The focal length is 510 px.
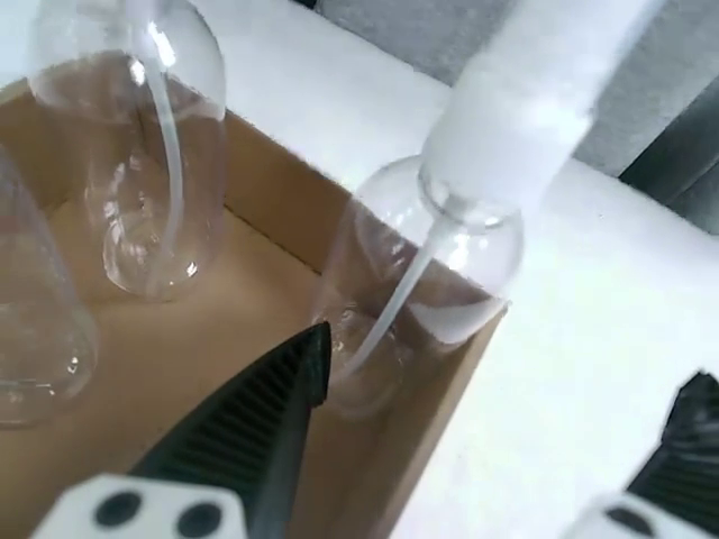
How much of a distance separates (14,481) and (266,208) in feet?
0.381

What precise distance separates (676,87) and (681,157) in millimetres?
58

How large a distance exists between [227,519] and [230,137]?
0.136m

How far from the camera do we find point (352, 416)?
0.181m

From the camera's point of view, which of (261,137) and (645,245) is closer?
(261,137)

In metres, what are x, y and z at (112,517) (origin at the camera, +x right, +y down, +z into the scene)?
(-0.035, 0.034, 0.069)

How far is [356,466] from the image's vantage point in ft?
0.567

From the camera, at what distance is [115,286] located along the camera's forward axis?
0.182 meters

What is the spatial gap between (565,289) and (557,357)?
38 millimetres

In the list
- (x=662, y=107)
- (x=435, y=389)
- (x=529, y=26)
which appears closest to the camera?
(x=529, y=26)

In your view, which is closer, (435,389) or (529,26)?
(529,26)

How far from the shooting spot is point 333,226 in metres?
0.181

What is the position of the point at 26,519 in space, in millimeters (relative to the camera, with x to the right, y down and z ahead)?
(-95, 70, 140)

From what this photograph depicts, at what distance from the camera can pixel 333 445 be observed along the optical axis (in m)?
0.175

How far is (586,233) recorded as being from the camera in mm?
264

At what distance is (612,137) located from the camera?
263 mm

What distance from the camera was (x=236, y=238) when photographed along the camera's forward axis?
8.04 inches

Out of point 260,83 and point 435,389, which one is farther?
point 260,83

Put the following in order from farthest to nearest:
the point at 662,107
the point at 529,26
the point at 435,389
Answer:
the point at 662,107, the point at 435,389, the point at 529,26

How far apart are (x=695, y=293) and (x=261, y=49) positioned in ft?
0.856

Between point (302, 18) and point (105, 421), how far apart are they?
0.772 ft

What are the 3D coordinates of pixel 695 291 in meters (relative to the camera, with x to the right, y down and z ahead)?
(0.171, 0.011, 0.266)

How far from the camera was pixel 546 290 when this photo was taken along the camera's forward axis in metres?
0.238
